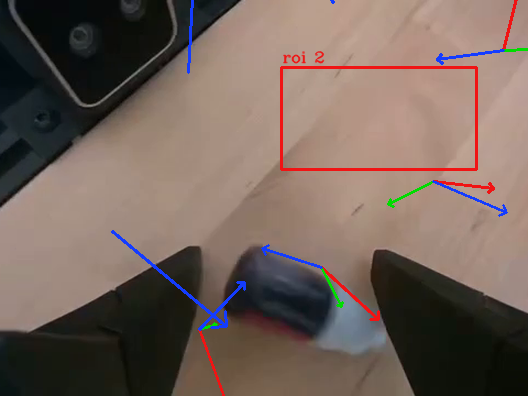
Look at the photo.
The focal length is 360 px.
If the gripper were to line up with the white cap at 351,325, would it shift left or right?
Right.

